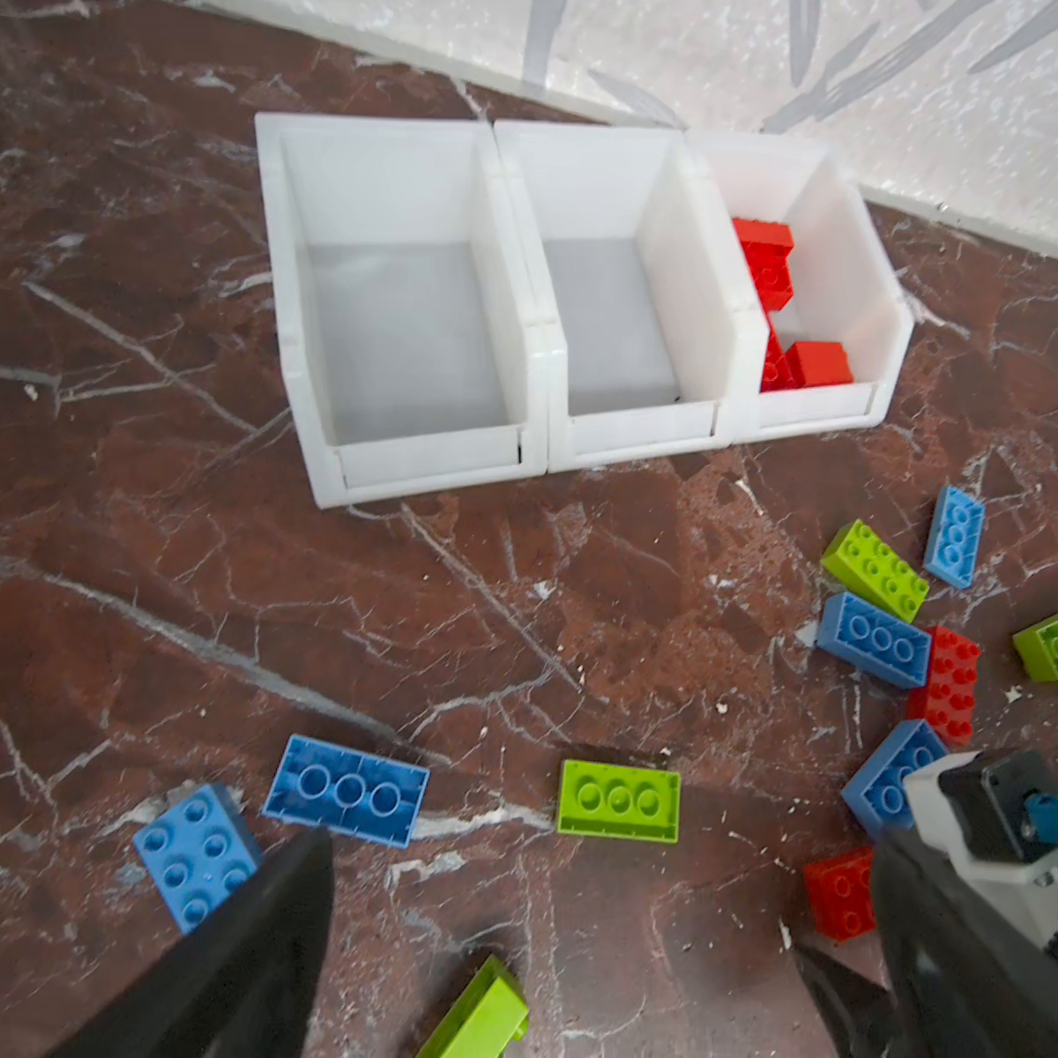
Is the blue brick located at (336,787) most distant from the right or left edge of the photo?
right
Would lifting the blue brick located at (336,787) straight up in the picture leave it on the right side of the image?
no
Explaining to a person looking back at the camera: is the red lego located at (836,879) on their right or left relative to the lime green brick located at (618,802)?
left
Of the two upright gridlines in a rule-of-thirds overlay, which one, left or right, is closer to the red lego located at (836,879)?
right
